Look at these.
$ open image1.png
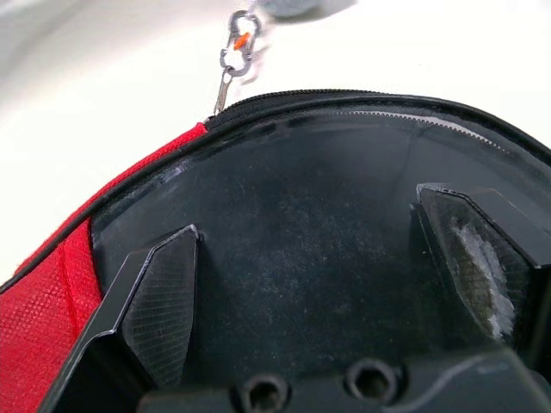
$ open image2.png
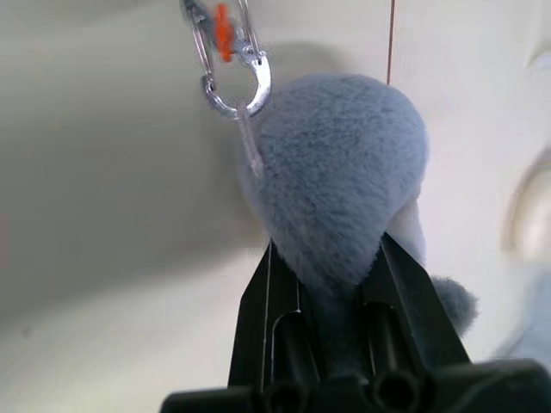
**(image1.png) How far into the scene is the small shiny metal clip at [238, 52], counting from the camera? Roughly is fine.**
15 cm.

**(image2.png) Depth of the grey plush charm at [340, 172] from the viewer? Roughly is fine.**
7 cm.

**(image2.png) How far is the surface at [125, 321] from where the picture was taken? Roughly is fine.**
10 cm.

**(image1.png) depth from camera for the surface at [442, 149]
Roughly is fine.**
11 cm.

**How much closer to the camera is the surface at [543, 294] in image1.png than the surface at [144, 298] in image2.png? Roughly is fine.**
4 cm.

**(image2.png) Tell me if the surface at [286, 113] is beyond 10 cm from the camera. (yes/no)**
No.

